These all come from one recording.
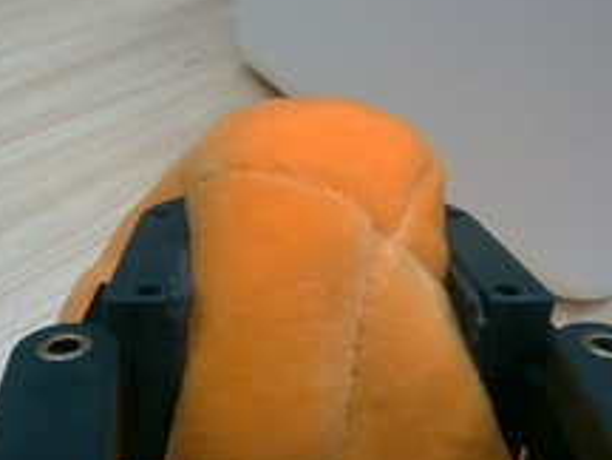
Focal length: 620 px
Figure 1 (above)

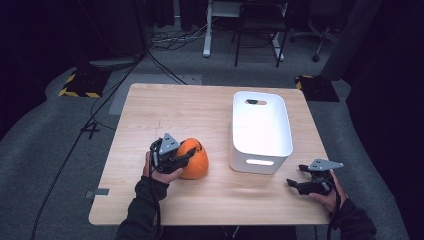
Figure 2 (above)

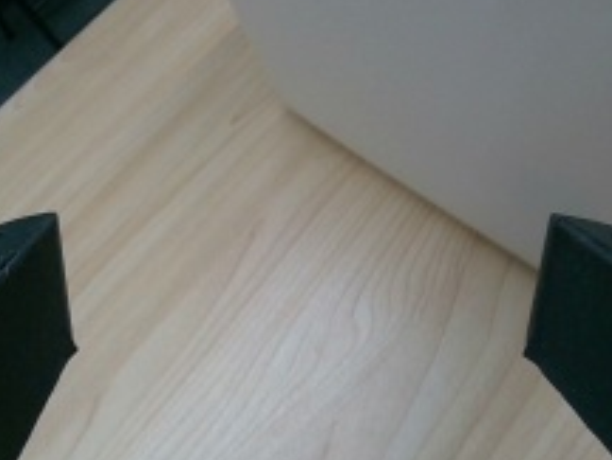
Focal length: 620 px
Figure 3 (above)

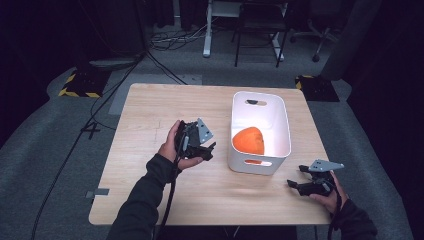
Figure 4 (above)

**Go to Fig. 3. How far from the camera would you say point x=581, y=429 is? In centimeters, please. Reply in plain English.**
Around 21.4 cm.

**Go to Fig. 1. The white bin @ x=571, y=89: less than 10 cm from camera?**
no

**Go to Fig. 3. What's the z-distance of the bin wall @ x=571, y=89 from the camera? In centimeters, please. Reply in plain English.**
It's roughly 15.1 cm from the lens.

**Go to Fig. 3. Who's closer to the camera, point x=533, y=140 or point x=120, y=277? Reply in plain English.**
Point x=533, y=140 is in front.

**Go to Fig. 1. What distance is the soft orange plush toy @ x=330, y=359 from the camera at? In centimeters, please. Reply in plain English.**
Close to 7.8 cm.

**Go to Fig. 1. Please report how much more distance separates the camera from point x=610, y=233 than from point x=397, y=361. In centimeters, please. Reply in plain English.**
Looks like 13.3 cm.

